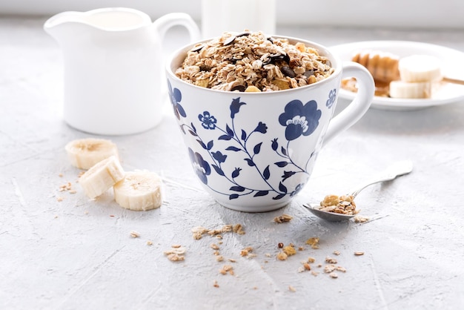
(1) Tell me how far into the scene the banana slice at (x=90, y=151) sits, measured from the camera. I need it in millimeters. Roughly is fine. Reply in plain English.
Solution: Estimated at 655 millimetres.
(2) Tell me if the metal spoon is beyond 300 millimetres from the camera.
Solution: yes
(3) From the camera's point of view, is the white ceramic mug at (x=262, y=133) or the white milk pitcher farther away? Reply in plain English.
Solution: The white milk pitcher is the more distant one.
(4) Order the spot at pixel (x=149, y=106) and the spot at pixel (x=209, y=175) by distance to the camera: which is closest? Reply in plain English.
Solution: The spot at pixel (x=209, y=175) sits closer.
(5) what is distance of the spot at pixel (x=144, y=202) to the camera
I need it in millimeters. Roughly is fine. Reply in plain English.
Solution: 599 millimetres or so.
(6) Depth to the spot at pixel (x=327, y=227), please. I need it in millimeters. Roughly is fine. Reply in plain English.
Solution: The depth is 584 millimetres.
